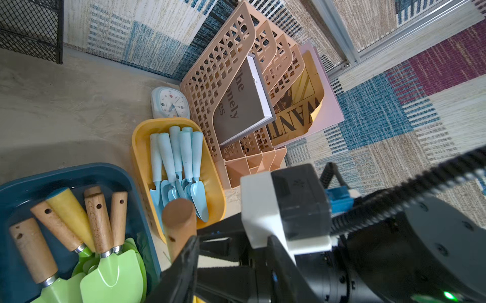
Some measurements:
Which side of the image centre has room free of the small round-cornered clock near [169, 101], right or left?
Right.
If a right-to-left scan line sweeps across the photo, does it pass the gripper after or before the pale blue plastic toy shovel near [198, 192]?
Before.
